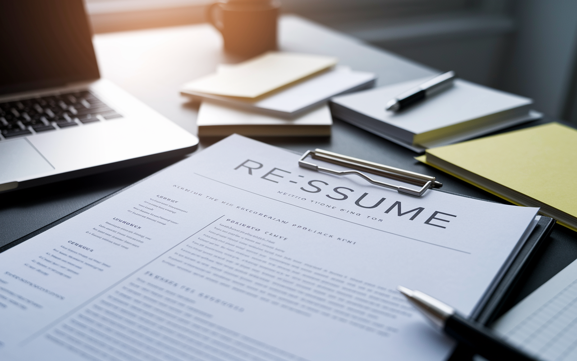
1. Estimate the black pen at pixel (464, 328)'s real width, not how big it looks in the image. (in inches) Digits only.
0.5
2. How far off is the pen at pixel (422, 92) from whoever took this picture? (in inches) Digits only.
21.5
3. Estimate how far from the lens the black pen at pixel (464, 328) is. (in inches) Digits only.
12.1
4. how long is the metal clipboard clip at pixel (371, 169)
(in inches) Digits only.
4.1
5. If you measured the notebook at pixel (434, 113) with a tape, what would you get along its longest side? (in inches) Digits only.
7.3
